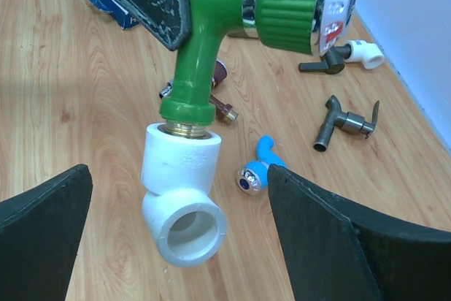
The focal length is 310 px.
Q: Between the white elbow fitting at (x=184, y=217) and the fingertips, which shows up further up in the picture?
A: The fingertips.
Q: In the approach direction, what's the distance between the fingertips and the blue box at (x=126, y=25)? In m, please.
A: 0.382 m.
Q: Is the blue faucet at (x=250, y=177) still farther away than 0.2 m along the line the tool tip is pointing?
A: No.
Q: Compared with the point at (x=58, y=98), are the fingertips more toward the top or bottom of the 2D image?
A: Bottom.
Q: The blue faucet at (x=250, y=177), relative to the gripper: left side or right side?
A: Right.
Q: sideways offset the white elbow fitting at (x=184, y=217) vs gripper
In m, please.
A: 0.007 m right.
